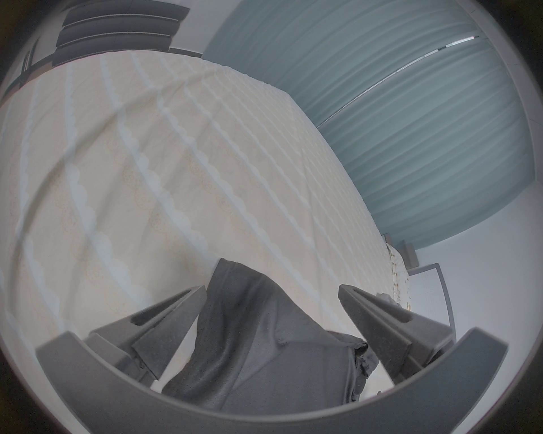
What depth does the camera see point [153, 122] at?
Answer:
It's about 14.6 centimetres away.
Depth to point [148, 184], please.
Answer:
Roughly 12.5 centimetres from the viewpoint.
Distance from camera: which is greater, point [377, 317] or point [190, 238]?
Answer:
Point [190, 238].
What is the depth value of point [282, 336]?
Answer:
Depth: 14.7 centimetres.
